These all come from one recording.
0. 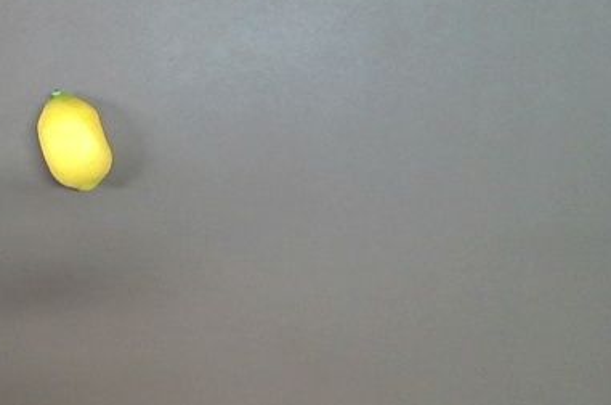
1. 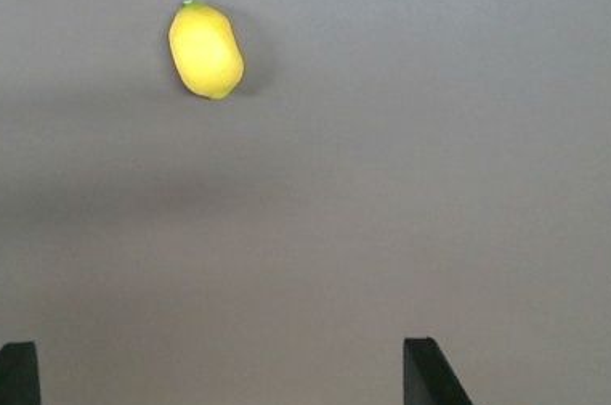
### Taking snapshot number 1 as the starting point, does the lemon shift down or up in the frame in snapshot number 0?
Down

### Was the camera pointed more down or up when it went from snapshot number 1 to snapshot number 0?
Up

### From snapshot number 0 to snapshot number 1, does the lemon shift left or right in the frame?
Right

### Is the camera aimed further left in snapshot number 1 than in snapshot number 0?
Yes

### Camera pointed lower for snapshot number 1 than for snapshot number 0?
Yes

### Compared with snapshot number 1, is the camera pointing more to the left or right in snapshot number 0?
Right

